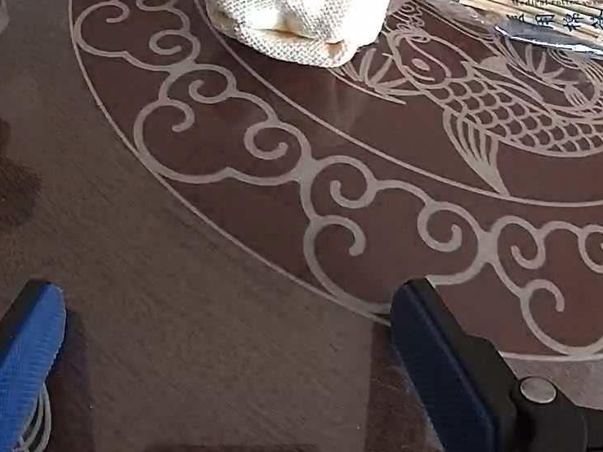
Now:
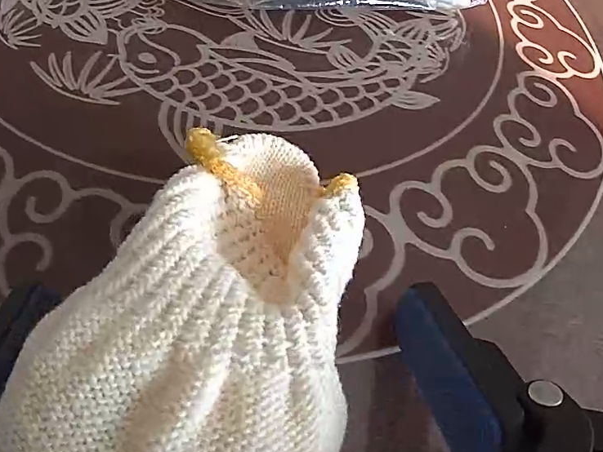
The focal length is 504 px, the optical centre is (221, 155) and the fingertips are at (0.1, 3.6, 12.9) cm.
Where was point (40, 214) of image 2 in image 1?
[346, 199]
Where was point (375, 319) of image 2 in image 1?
out of view
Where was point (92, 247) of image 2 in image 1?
[403, 238]
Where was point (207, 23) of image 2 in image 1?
[463, 41]
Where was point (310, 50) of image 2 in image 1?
[551, 85]
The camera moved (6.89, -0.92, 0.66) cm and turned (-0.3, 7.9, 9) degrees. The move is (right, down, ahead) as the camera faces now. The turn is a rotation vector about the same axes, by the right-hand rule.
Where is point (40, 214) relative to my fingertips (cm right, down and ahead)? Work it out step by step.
Match in image 1: (346, 199)
Lens distortion: small
Corrected for the turn = (346, 199) rotated by (0.3, -7.9, -9) degrees = (279, 181)
Parallax in x = 279 - 40 = 239 px
Pixels from centre = 279 - 221 = 58 px
Depth = (focal length * move right - pixels from centre * move ahead) / parallax = (504 * 6.89 - 58 * 0.66) / 239 = (3472.56 - 38.28) / 239 = 3434.28 / 239 = 14.4 cm
Right of the camera: about -5.4 cm
Down from the camera: about 1.8 cm
Offset = (right, down, depth) - fingertips = (-5.4, 1.8, 14.4) - (0.1, 3.6, 12.9) = (-5.5, -1.8, 1.5) cm
If I closed now, would that point be between the fingertips? no
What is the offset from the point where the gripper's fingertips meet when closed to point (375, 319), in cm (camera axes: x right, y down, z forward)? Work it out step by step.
Match in image 1: out of view, so can't triangulate
Estimated depth: about 11.8 cm
Right of the camera: about 3.9 cm
Down from the camera: about 4.1 cm
Offset = (right, down, depth) - fingertips = (3.9, 4.1, 11.8) - (0.1, 3.6, 12.9) = (3.8, 0.5, -1.1) cm
If I closed now, would that point be between the fingertips? maybe
